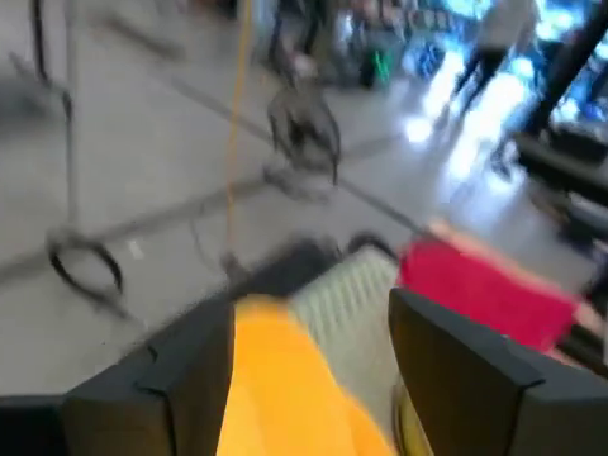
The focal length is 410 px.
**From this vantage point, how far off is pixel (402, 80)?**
It's about 4.83m away.

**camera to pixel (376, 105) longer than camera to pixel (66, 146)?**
yes

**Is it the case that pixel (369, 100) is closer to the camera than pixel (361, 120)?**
no

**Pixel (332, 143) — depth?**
2.31m from the camera.

